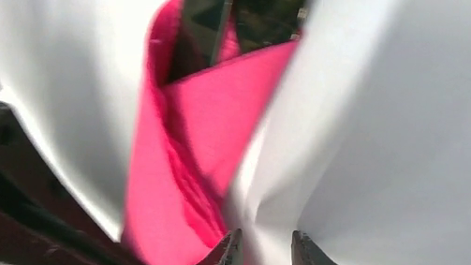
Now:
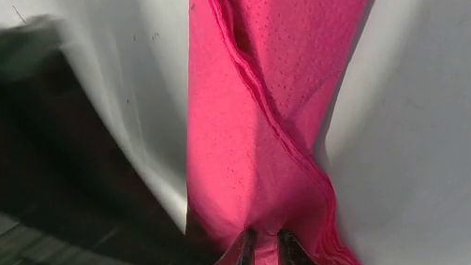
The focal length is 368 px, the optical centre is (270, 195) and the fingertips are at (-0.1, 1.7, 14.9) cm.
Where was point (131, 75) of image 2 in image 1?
[76, 120]
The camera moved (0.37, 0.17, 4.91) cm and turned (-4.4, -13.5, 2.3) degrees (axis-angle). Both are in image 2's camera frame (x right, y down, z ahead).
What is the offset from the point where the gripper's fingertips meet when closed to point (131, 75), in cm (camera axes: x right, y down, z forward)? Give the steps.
Match in image 1: (76, 120)
Lens distortion: small
With the camera's turn undone = (76, 120) rotated by (4.4, 13.5, -2.3) degrees = (171, 104)
Parallax in x = 171 - 131 = 40 px
Pixels from centre = 171 - 270 = -99 px
Depth = (focal length × move right - pixels from centre × move ahead) / parallax = (368 × 0.37 - (-99) × 4.91) / 40 = (136.16 - (-486.09)) / 40 = 622.25 / 40 = 15.6 cm
Right of the camera = (x - centre x) × depth / focal length = (131 - 270) × 15.6 / 368 = -5.9 cm
Down from the camera = (y - centre y) × depth / focal length = (75 - 195) × 15.6 / 368 = -5.1 cm
Offset = (right, down, depth) - fingertips = (-5.9, -5.1, 15.6) - (-0.1, 1.7, 14.9) = (-5.8, -6.8, 0.7) cm
Is that point where the fingertips would close? no
